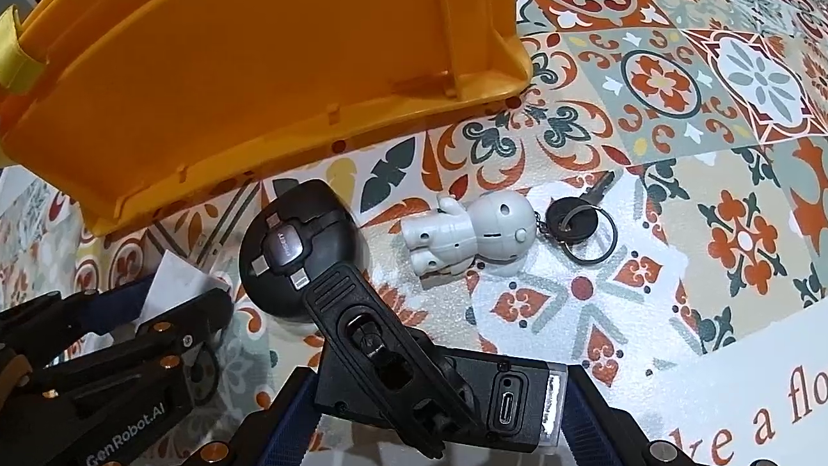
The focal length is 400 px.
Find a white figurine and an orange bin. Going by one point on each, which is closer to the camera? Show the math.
White figurine: pixel (494, 230), depth ≈ 14.1 cm
Orange bin: pixel (206, 53), depth ≈ 11.8 cm
Compare the depths: 11.8 < 14.1
Answer: orange bin
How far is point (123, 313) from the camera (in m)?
0.15
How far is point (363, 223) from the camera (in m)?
0.18
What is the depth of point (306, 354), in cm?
16.1
